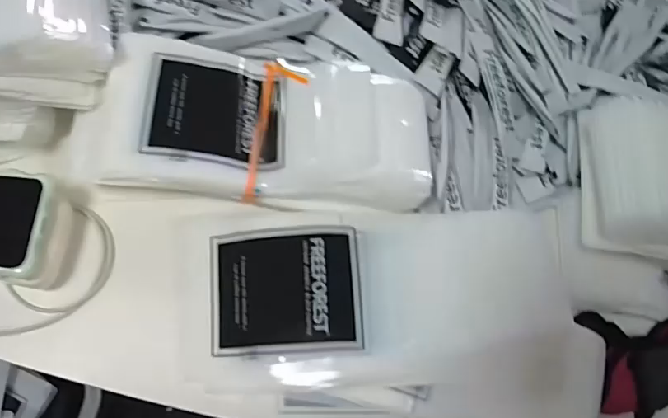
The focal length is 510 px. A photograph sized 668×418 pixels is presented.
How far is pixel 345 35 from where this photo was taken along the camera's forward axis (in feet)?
1.38

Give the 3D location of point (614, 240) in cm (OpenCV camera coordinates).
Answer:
(21.4, 1.3, 34.1)

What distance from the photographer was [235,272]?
1.141 ft

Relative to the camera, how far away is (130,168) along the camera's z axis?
333mm

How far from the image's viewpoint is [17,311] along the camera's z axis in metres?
0.33

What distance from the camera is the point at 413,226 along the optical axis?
0.36 m

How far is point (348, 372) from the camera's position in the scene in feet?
1.07

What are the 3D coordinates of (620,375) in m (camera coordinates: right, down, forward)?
(0.254, 0.123, 0.368)

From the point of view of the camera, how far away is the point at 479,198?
0.41 m

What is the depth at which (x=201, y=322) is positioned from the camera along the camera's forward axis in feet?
1.10

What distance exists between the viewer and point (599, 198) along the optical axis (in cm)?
35.5
